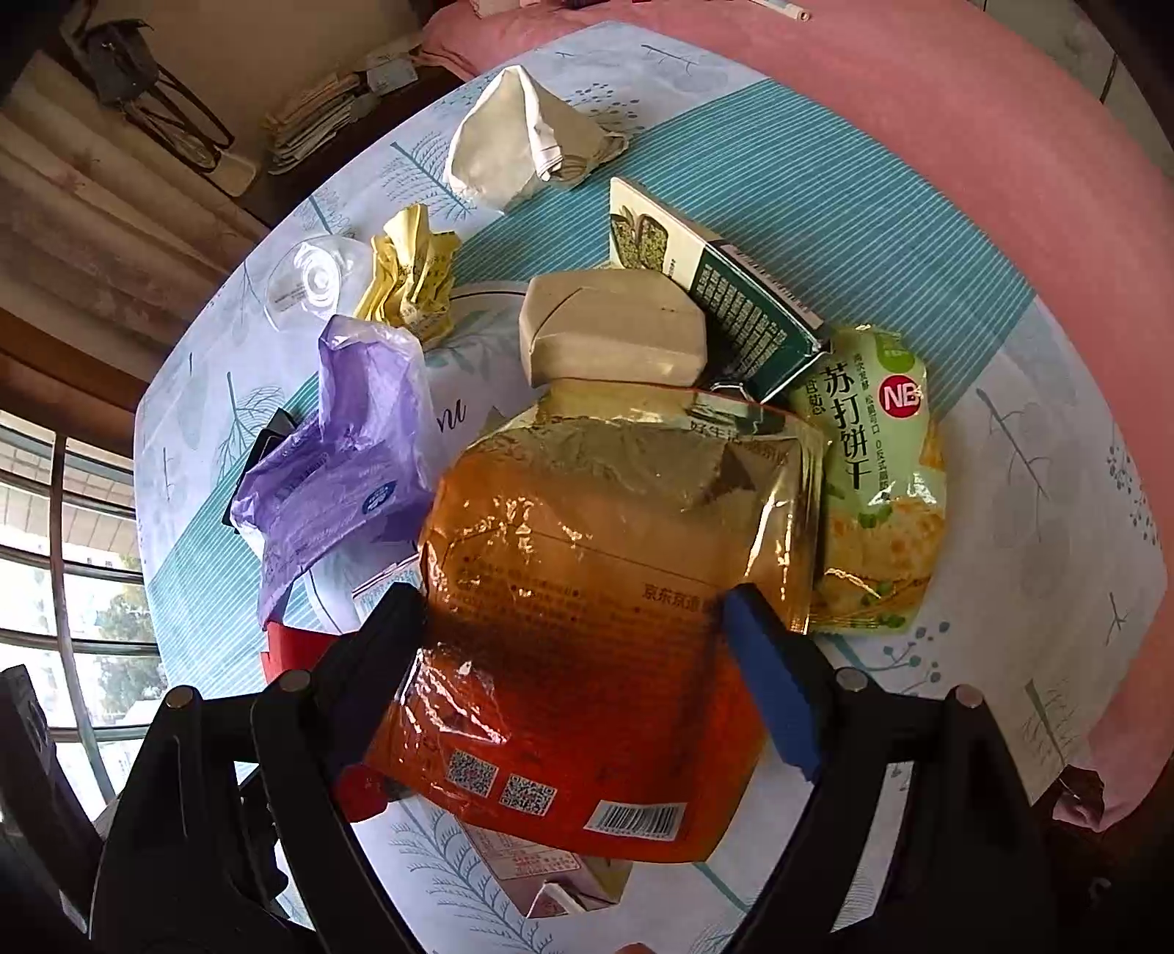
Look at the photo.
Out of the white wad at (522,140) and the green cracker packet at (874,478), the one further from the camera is the white wad.
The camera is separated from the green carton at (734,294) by 13 centimeters.
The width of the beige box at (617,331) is 6 centimeters.
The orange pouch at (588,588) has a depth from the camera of 11 centimeters.
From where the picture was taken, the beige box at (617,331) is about 14 centimeters away.
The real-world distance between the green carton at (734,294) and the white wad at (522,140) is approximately 15 centimeters.
